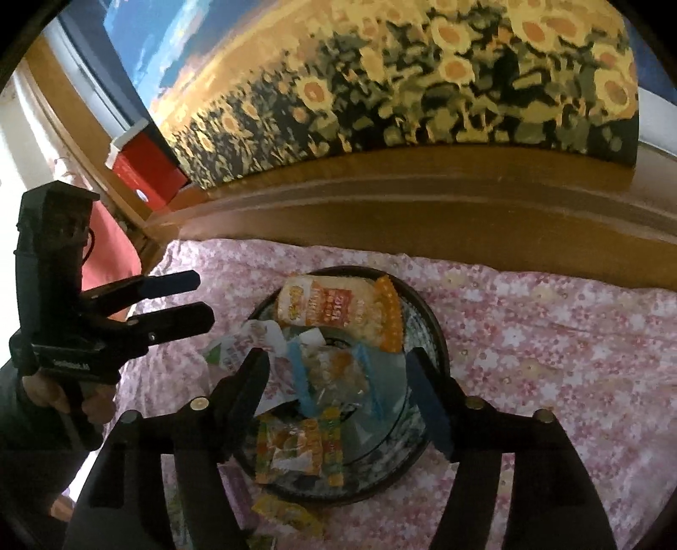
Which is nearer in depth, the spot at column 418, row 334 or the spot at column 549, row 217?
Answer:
spot at column 549, row 217
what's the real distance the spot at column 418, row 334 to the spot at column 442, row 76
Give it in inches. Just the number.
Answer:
6.3
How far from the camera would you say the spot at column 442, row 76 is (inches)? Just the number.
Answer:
4.1
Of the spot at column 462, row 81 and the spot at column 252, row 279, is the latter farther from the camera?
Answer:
yes
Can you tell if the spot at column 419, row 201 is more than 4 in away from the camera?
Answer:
yes
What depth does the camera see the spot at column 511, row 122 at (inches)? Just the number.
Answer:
4.1
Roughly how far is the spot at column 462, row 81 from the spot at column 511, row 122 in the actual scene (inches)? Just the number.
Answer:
1.5
